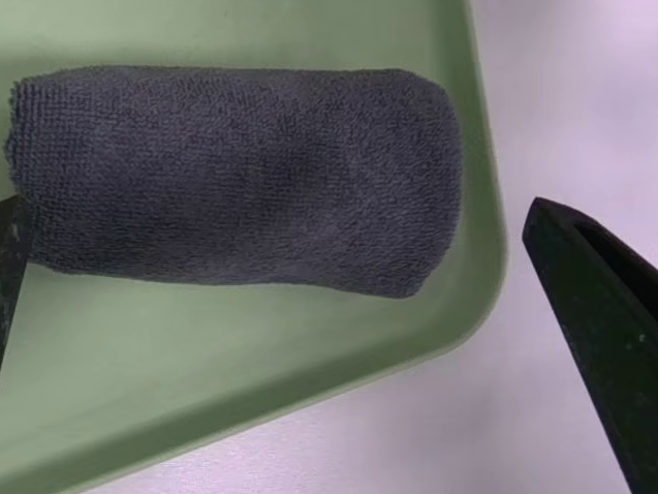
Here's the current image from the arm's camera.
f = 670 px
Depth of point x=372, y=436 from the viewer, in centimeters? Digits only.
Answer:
24.2
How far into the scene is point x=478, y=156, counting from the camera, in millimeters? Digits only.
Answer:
248
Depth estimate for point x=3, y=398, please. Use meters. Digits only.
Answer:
0.179
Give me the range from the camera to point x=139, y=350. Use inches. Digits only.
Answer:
7.8
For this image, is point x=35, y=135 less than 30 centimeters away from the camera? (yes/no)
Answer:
Yes
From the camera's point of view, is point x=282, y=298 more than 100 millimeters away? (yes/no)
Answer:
Yes
